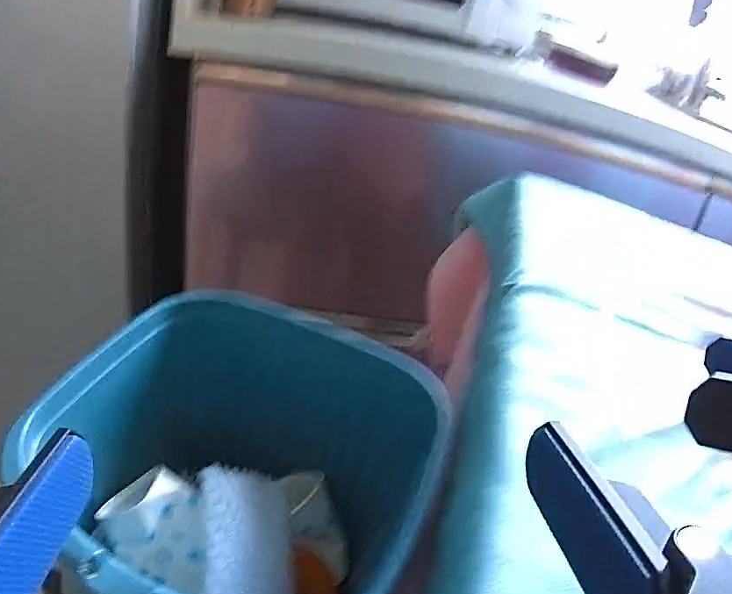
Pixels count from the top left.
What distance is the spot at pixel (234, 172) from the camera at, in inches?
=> 24.2 in
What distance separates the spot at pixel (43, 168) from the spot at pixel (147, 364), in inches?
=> 13.1 in
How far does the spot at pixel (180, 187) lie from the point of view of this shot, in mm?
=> 655 mm
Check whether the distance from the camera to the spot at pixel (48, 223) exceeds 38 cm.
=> yes
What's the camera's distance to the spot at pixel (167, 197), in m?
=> 0.647 m
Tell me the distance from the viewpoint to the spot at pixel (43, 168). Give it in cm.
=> 49.2 cm
